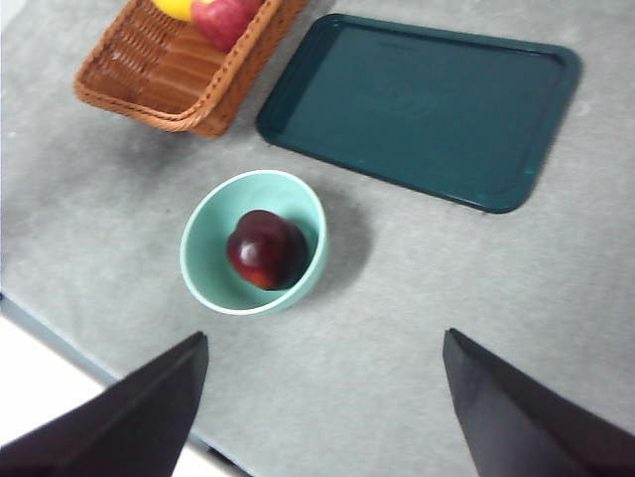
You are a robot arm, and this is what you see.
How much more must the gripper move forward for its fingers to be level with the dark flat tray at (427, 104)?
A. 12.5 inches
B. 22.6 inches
A. 12.5 inches
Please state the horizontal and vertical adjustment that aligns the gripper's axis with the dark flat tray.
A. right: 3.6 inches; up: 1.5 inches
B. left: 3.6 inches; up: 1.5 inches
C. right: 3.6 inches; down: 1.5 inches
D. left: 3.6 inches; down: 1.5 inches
A. right: 3.6 inches; up: 1.5 inches
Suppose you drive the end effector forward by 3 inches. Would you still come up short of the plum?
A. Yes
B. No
A. Yes
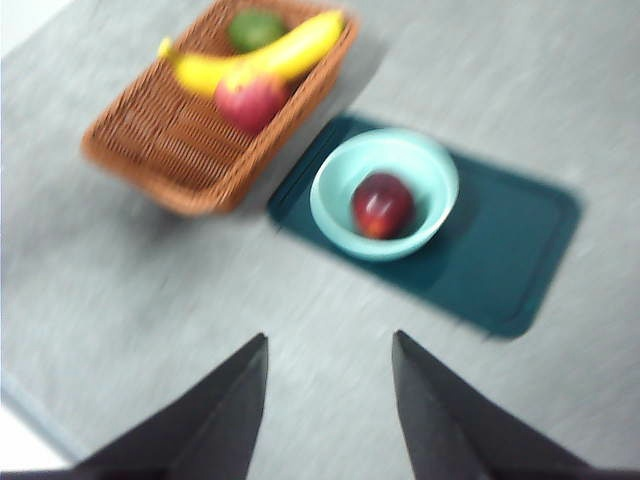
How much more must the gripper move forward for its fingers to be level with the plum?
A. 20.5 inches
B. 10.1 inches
B. 10.1 inches
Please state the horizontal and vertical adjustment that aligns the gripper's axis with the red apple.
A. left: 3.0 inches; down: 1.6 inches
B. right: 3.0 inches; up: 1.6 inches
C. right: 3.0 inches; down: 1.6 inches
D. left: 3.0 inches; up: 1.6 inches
D. left: 3.0 inches; up: 1.6 inches
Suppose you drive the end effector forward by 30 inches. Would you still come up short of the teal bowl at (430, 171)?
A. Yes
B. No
B. No
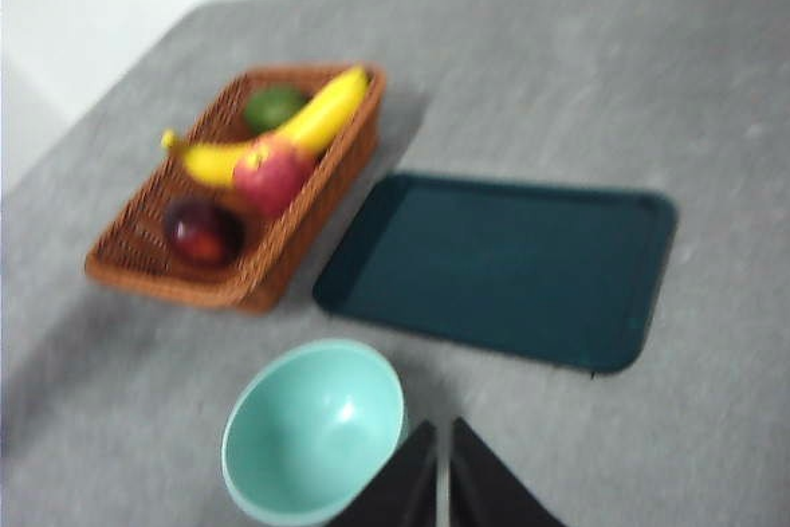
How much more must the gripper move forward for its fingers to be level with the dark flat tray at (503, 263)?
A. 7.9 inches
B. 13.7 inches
B. 13.7 inches
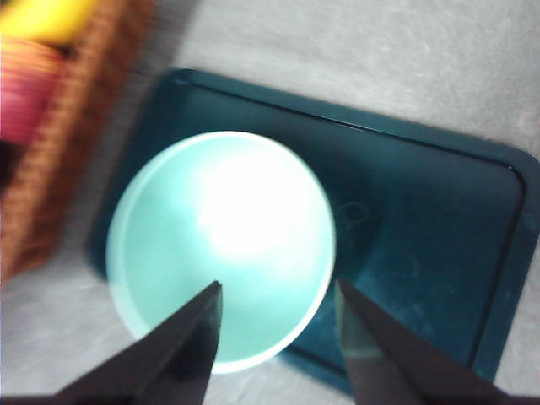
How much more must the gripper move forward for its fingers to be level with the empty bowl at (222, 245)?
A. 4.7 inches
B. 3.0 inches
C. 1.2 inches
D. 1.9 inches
A. 4.7 inches
